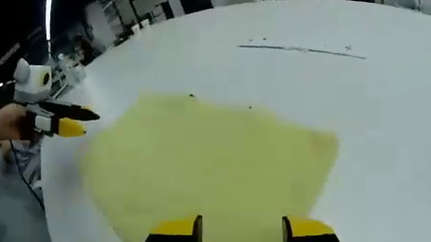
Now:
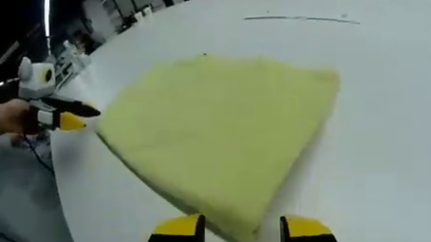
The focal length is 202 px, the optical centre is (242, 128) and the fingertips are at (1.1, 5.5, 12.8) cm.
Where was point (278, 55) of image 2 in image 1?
[271, 103]
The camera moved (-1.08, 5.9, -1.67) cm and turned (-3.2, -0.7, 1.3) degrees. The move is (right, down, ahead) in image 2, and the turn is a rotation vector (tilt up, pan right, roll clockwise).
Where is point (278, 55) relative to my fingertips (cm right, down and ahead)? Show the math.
In image 1: (271, 103)
Lens distortion: too large to triangulate
Depth ≈ 28.8 cm
Right of the camera ≈ 5.6 cm
Down from the camera ≈ -11.1 cm
Offset = (right, down, depth) - fingertips = (5.6, -11.1, 28.8) - (1.1, 5.5, 12.8) = (4.5, -16.6, 16.0) cm
Would the fingertips close on that exact spot? no
